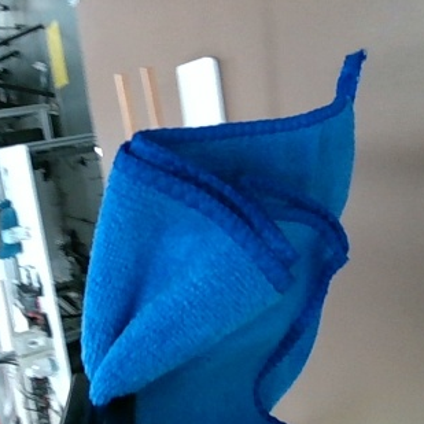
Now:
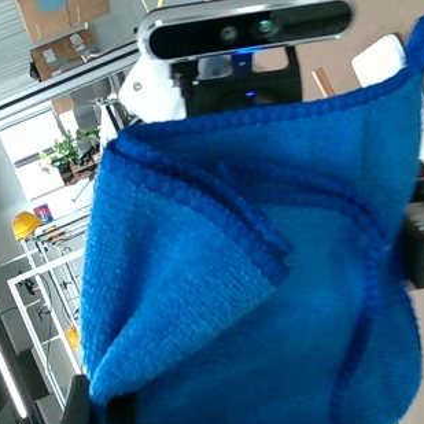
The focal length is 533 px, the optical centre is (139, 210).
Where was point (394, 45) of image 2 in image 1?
[211, 68]
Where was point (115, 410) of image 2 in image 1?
on the gripper
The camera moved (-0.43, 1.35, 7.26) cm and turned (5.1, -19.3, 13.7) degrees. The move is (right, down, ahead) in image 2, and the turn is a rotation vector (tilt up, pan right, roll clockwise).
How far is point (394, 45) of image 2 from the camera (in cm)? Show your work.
Same point in image 1: (211, 68)
Lens distortion: small
Corrected for the turn = (211, 68) rotated by (-5.1, 19.3, -13.7) degrees = (370, 70)
Shift in y = 70 - 45 = 25 px
Pixels from centre = 70 - 210 = -140 px
Depth = (focal length * move down - pixels from centre * move ahead) / shift = (533 * 1.35 - (-140) * 7.26) / 25 = (719.55 - (-1016.4)) / 25 = 1735.95 / 25 = 69.4 cm
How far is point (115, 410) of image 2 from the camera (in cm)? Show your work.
Same point in image 1: it moves with the camera, so can't triangulate
Estimated depth ≈ 13.7 cm
